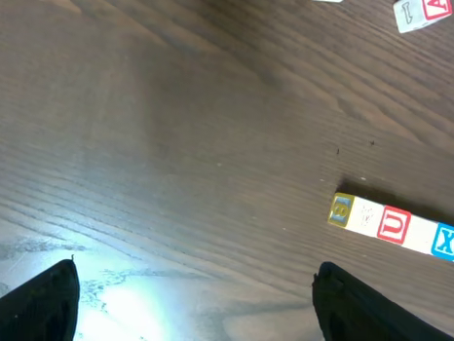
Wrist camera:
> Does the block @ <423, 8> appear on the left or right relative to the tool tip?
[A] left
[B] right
B
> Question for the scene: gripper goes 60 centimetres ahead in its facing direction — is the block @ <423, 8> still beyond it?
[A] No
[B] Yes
A
